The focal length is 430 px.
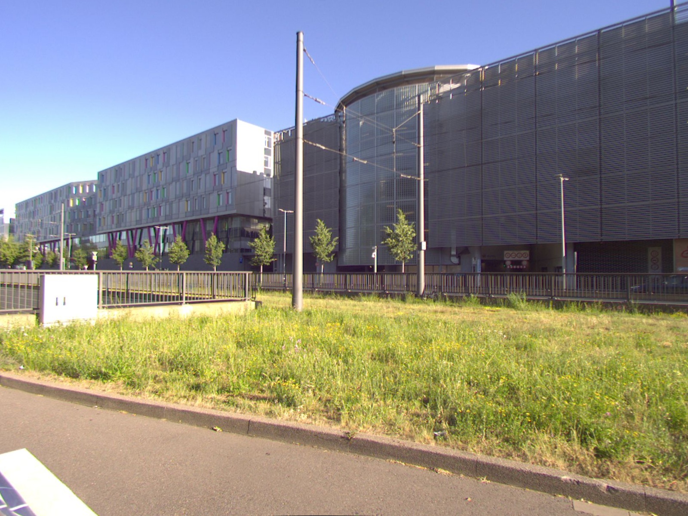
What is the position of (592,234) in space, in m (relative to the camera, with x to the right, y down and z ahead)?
(22.27, -2.05, 39.68)

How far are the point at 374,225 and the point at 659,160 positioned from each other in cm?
2821

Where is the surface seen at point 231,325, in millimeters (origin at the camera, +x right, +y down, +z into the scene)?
(-2919, 1707, 11004)

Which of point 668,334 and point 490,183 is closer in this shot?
point 668,334

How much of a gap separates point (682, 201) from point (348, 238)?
34.2 m

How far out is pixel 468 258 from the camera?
4966cm

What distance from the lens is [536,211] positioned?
4268 cm

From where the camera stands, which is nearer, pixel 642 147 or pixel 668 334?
pixel 668 334

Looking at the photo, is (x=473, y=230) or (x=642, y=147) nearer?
(x=642, y=147)

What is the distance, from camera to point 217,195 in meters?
77.0

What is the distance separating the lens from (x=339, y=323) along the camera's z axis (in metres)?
9.79

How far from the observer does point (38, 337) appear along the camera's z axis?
819cm

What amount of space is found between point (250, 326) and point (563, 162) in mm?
39689

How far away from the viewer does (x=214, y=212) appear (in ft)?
254

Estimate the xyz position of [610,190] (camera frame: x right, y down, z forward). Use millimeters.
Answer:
(23450, -5820, 38929)

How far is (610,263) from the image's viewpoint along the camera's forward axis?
158 ft

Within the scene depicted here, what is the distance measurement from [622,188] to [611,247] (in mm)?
5307

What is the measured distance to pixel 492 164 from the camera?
45.5m

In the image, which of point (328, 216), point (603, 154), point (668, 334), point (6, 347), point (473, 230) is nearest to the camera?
point (6, 347)

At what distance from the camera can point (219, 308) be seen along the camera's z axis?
1358cm

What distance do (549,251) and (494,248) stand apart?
18.7 ft

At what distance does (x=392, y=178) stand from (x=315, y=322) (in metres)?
43.4

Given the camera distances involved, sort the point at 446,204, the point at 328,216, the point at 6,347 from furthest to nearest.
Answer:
the point at 328,216
the point at 446,204
the point at 6,347
